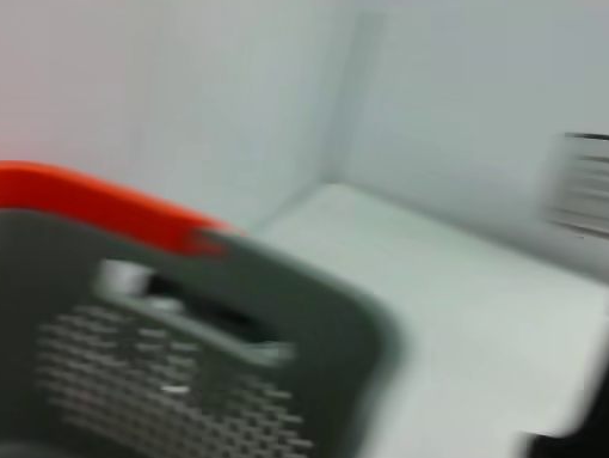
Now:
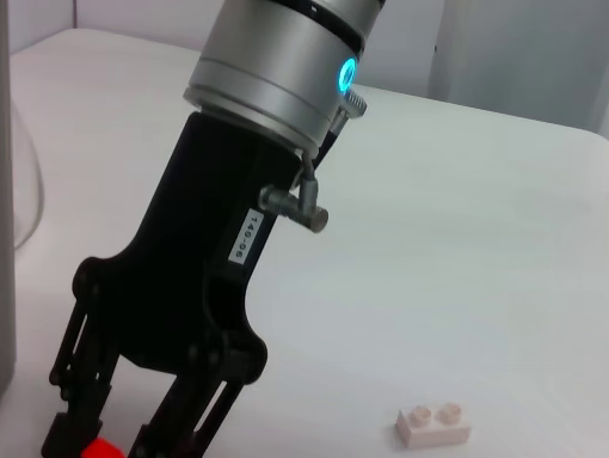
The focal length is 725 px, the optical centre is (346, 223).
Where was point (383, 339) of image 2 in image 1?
out of view
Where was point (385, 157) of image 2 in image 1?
[583, 376]
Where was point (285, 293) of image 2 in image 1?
out of view
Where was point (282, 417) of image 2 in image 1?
out of view
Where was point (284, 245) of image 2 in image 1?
out of view
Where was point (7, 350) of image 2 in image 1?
out of view
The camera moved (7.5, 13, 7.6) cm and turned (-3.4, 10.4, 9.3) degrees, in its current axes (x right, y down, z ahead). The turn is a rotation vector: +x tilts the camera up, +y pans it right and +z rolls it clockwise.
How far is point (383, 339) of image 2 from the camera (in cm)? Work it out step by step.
Same point in image 1: out of view, so can't triangulate
Depth by eye ≈ 40.6 cm
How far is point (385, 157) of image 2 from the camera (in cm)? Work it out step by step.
Same point in image 1: (583, 376)
Lens distortion: small
Without the rotation = (583, 376) rotated by (3.4, -10.4, -9.3) degrees = (460, 298)
Shift in y = 298 − 157 = 141 px
Pixels from centre = 298 − 223 = 75 px
Depth = (focal length × move down − pixels from centre × move ahead) / shift = (725 × 13 − 75 × 7.6) / 141 = (9425 − 570) / 141 = 8855 / 141 = 62.8 cm
